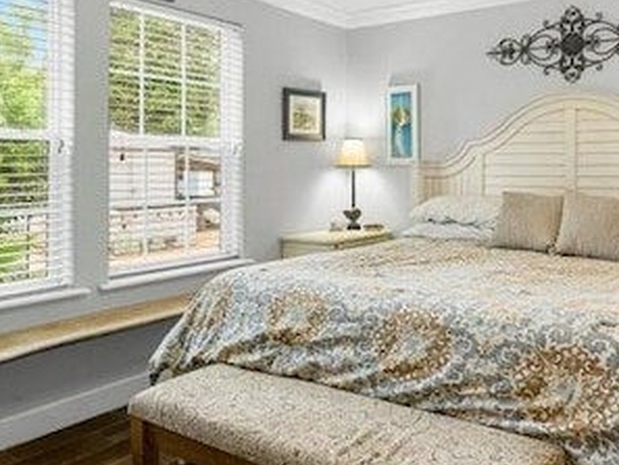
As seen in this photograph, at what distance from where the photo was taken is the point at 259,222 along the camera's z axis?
4.37 meters

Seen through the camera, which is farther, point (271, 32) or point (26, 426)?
point (271, 32)

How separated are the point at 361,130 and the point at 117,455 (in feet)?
9.49

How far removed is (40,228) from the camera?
3.34 metres

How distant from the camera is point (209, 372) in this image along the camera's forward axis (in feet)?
8.09

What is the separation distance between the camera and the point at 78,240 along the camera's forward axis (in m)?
3.41

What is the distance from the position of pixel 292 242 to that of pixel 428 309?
7.77 ft

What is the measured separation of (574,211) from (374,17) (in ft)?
7.81

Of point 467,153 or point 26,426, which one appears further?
point 467,153

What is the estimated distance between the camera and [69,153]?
3.34m

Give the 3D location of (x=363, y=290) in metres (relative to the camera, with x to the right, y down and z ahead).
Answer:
(0.21, 0.21, 2.36)

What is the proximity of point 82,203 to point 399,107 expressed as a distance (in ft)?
7.75

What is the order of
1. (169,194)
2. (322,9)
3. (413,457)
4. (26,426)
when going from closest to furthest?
(413,457) < (26,426) < (169,194) < (322,9)

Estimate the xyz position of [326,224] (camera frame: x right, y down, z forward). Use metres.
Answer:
(0.15, -0.08, 4.92)

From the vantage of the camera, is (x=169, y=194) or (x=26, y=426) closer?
(x=26, y=426)

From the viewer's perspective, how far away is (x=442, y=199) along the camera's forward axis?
4.11 m

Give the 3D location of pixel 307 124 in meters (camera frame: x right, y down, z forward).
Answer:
(0.00, -0.81, 4.64)

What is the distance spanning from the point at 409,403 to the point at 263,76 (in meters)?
2.83

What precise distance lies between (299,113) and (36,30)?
186 cm

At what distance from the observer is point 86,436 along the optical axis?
10.9 ft

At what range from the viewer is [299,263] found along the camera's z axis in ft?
9.85

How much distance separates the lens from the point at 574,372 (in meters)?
1.78

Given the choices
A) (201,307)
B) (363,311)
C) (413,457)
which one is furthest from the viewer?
(201,307)
